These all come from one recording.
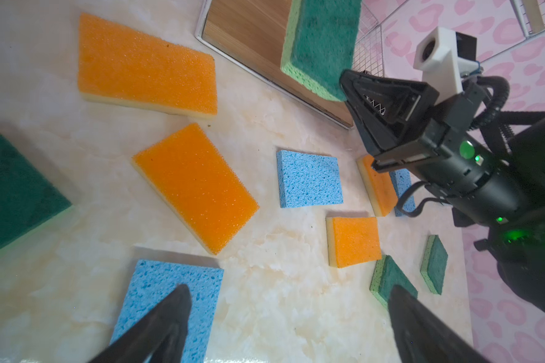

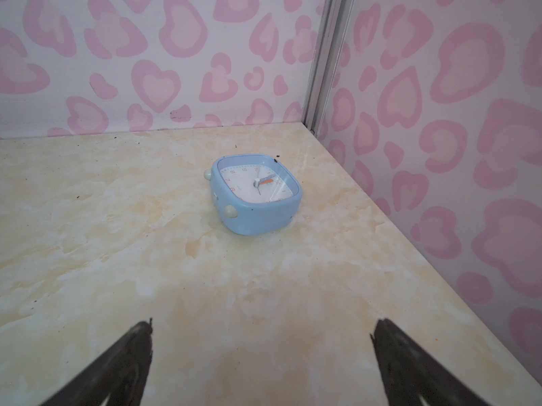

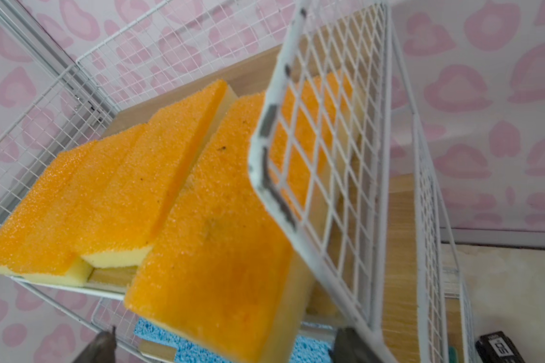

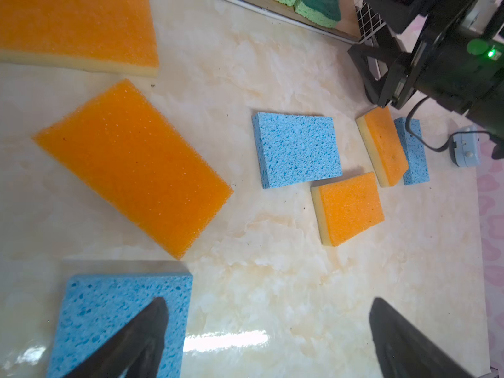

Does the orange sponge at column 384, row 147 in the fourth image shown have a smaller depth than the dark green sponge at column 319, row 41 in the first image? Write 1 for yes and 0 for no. 0
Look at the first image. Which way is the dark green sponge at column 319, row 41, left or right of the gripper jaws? Right.
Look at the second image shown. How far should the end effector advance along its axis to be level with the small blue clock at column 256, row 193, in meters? 0.16m.
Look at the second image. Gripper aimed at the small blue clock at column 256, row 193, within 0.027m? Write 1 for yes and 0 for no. 1
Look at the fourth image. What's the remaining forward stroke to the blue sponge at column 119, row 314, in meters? 0.03m.
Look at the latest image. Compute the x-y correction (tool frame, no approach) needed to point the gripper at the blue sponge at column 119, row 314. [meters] Left 0.10m / down 0.04m.
